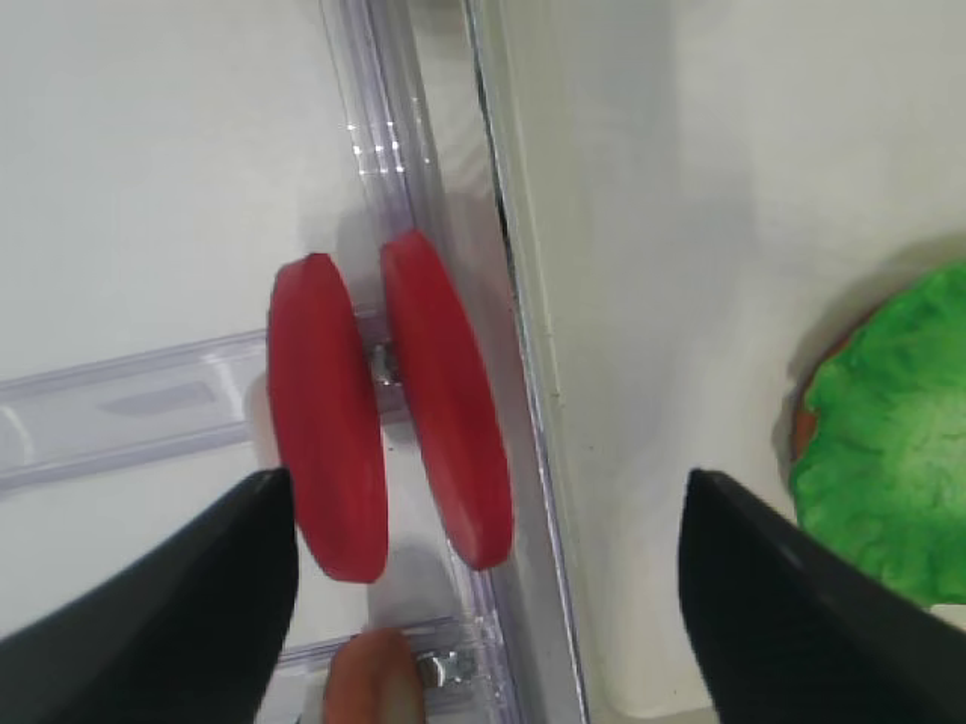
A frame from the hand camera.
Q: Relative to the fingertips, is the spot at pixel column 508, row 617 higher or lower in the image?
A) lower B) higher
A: A) lower
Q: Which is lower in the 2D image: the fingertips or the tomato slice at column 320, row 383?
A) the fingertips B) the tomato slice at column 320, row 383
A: A) the fingertips
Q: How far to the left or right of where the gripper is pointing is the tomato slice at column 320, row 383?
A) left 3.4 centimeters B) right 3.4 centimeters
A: A) left 3.4 centimeters
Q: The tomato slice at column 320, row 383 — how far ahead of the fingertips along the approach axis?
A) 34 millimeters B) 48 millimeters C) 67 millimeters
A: A) 34 millimeters
